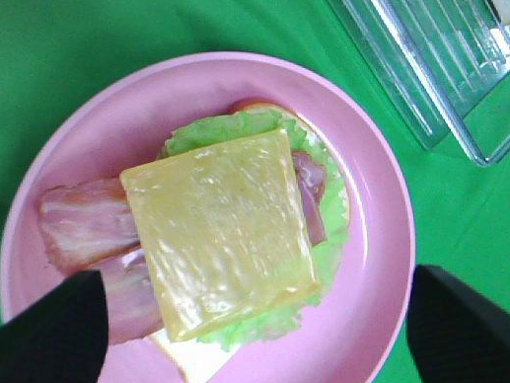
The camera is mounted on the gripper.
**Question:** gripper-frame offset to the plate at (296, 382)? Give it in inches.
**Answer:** I'd say 1.0 inches to the right, 5.4 inches down and 4.5 inches forward.

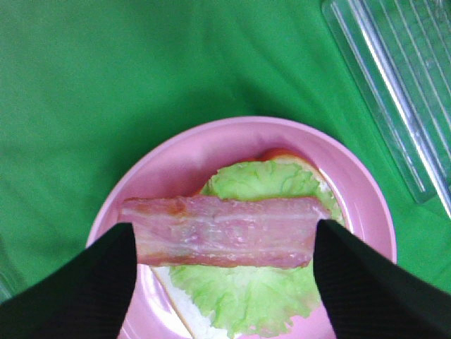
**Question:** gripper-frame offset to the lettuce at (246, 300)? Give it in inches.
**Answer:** I'd say 0.7 inches to the right, 4.1 inches down and 3.3 inches forward.

